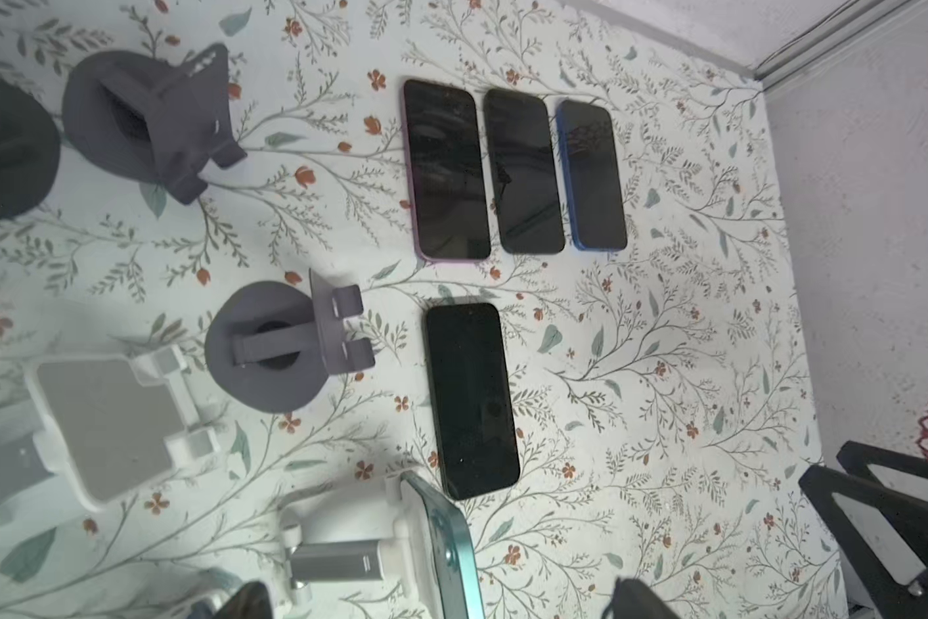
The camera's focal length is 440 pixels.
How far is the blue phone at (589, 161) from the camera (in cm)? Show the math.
Actual size ≈ 14.8 cm
Edge pixels: (581, 102), (601, 250)
Size in pixels = √((601 - 581)² + (250 - 102)²) = 149 px
Depth = focal length × actual size / size in pixels = 440 × 14.8 / 149 = 43.7 cm
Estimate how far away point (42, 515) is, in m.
0.234
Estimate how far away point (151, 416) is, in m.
0.240
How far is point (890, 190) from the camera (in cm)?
57.5
